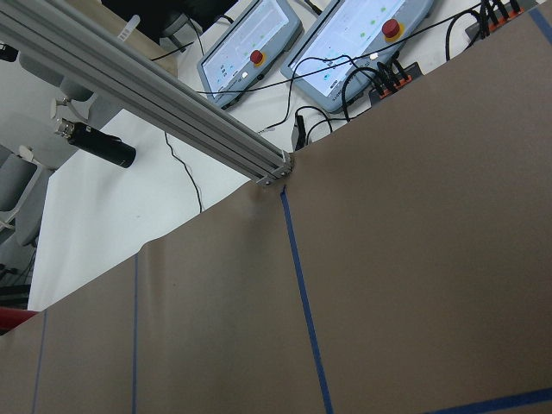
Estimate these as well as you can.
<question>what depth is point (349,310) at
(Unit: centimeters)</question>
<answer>I'd estimate 50 cm.</answer>
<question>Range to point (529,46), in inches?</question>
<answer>Estimated at 18 in.</answer>
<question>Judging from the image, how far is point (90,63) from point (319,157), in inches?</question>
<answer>My estimate is 13 in.</answer>
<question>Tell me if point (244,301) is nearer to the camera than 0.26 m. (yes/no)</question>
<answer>No.</answer>
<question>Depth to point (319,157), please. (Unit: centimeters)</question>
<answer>About 62 cm from the camera.</answer>
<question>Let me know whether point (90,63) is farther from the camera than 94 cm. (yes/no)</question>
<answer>No.</answer>
